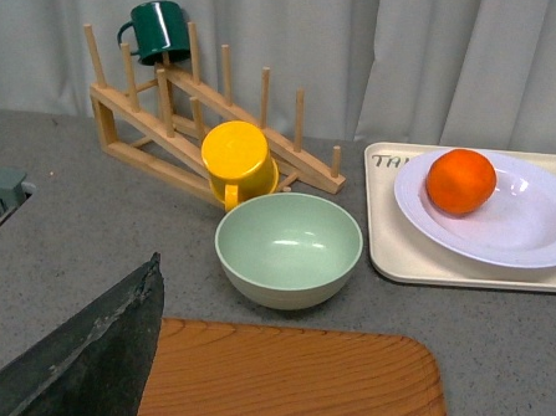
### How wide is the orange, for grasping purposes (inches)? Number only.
3.1

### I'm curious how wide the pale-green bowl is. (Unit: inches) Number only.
5.2

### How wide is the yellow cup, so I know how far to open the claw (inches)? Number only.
2.5

